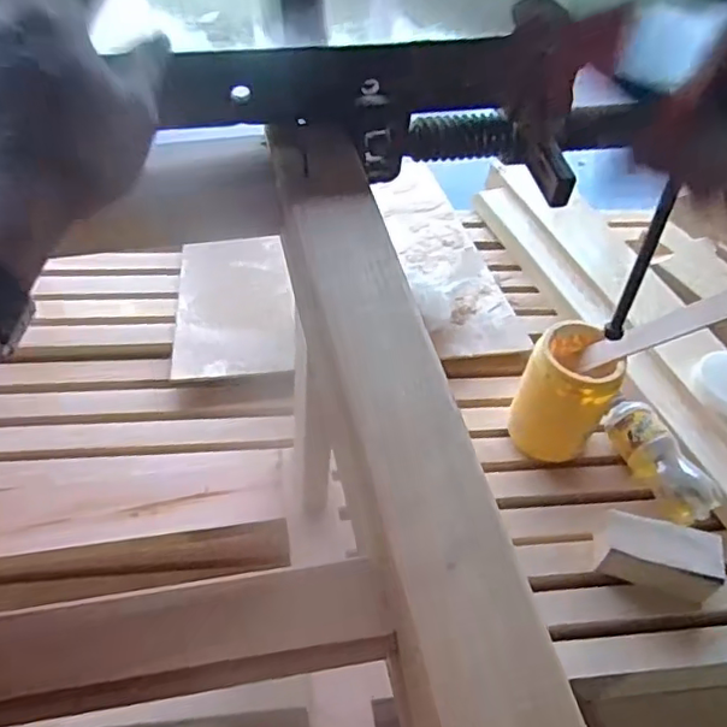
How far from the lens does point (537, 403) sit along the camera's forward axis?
28.17 inches

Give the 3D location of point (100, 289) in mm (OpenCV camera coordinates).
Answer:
(-343, -97, 882)

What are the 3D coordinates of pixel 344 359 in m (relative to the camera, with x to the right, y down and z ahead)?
(-0.008, -0.002, 0.289)

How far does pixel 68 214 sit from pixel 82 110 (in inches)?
1.75

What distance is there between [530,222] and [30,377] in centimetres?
67.9

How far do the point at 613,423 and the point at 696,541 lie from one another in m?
0.159

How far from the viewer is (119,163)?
0.949ft

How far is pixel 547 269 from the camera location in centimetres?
93.0

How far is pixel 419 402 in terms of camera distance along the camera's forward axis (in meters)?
0.278

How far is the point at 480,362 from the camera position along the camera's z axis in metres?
0.822

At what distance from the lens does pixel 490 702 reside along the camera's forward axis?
0.680ft

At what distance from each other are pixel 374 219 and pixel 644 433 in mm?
520

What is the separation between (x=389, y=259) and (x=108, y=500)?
427 mm

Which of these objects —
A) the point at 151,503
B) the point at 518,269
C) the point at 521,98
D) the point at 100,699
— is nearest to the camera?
the point at 100,699

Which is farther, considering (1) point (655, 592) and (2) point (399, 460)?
(1) point (655, 592)

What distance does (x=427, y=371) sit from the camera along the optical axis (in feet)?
0.950

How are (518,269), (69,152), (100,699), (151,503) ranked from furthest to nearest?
(518,269), (151,503), (69,152), (100,699)

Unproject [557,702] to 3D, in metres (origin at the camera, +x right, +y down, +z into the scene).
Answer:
(0.060, 0.105, 0.209)

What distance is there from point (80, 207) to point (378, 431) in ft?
0.500

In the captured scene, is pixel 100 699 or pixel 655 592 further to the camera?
pixel 655 592

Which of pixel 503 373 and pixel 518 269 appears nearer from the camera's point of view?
pixel 503 373

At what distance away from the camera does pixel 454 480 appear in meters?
0.255

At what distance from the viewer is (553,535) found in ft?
2.254
